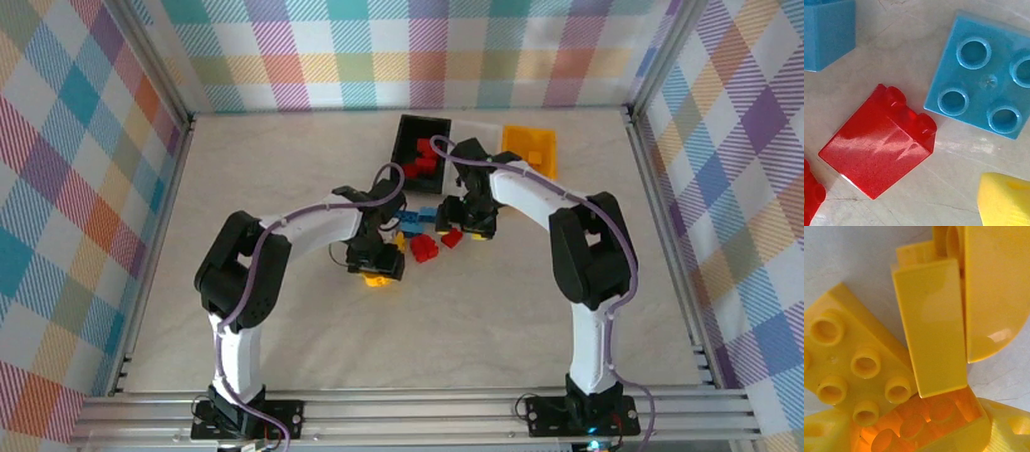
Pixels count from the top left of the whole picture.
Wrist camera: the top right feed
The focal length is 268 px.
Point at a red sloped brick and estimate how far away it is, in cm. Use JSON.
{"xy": [878, 144], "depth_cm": 10.3}
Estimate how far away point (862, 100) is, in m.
0.116
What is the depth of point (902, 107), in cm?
10.2
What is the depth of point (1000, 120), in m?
0.082
